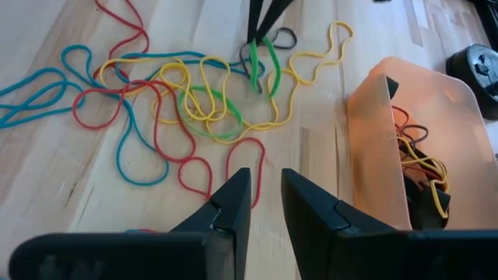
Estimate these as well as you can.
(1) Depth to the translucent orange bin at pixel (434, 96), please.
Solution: Maybe 30.1 cm.
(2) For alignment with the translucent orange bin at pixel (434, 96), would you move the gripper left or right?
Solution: I'm going with right.
